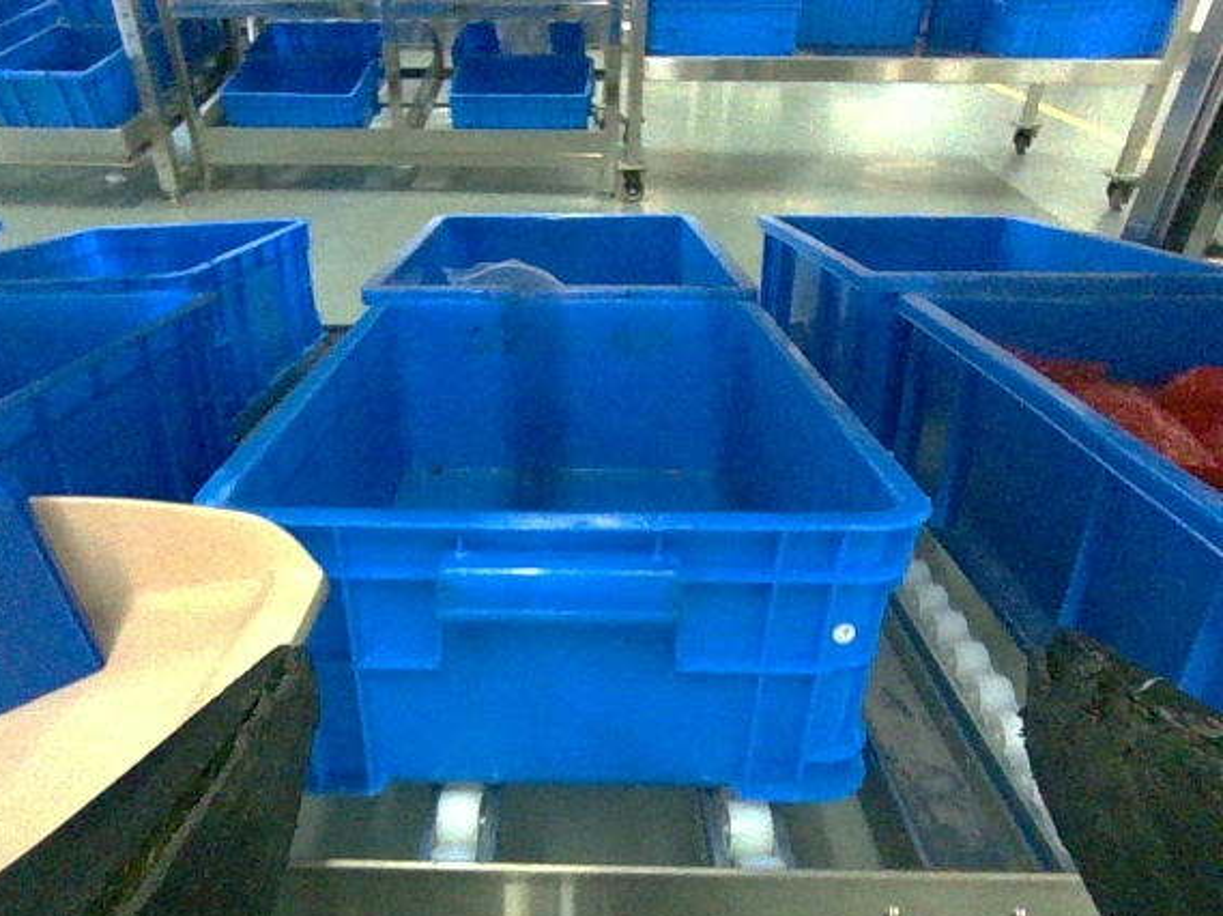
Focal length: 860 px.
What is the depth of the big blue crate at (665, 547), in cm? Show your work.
Actual size ≈ 25.7 cm
Edges: (303, 542), (909, 552)
Size in the image = √((909 − 303)² + (552 − 542)²) = 606 px
Depth = focal length × actual size / size in the image = 860 × 25.7 / 606 = 36.5 cm
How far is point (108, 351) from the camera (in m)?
0.612
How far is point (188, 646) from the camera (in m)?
0.334
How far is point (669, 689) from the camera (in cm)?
40.5
